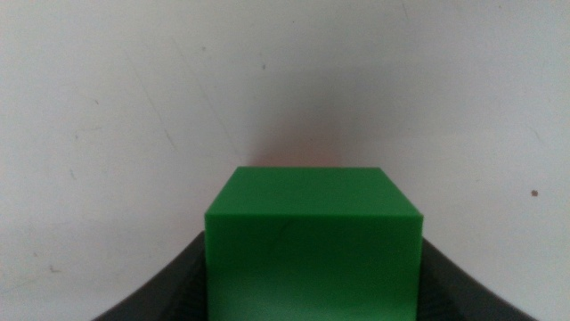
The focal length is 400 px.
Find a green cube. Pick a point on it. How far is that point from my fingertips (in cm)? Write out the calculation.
Where the fingertips would meet: pixel (303, 271), depth ~ 11.9 cm
Green cube: pixel (313, 228), depth ~ 9.0 cm
Ahead = object depth - fingertip depth = 9.0 - 11.9 = -2.9 cm
Right of the fingertips ~ 0.0 cm
Down from the fingertips ~ -1.7 cm
Distance = sqrt(ahead**2 + right**2 + down**2) = sqrt((-2.9)**2 + 0.0**2 + (-1.7)**2) = 3.4 cm
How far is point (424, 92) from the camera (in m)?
0.190
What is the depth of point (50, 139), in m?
0.185
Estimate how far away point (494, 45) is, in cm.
19.1
